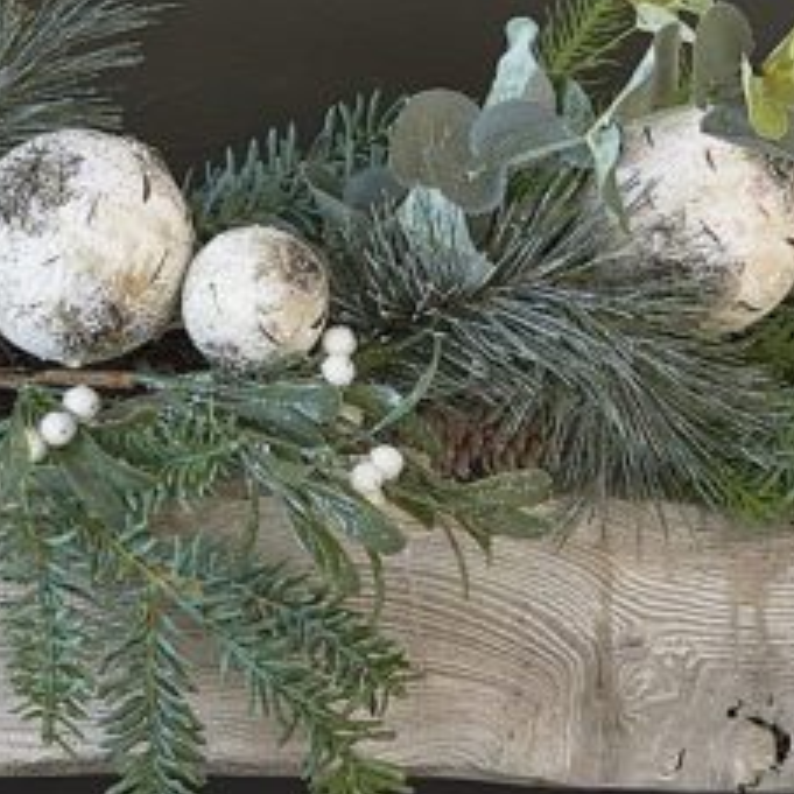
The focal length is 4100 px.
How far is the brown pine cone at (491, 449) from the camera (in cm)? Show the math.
Opposite edges: (427, 448), (540, 429)
True size: about 5.1 cm
Apparent size = sqrt((540 - 427)^2 + (448 - 429)^2) = 115 px
Distance from the camera = focal length * true size / apparent size = 4100 * 5.1 / 115 = 181.8 cm
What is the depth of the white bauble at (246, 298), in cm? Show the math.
Opposite edges: (180, 298), (331, 298)
True size: about 6.5 cm
Apparent size = 331 - 180 = 151 px
Distance from the camera = focal length * true size / apparent size = 4100 * 6.5 / 151 = 176.5 cm
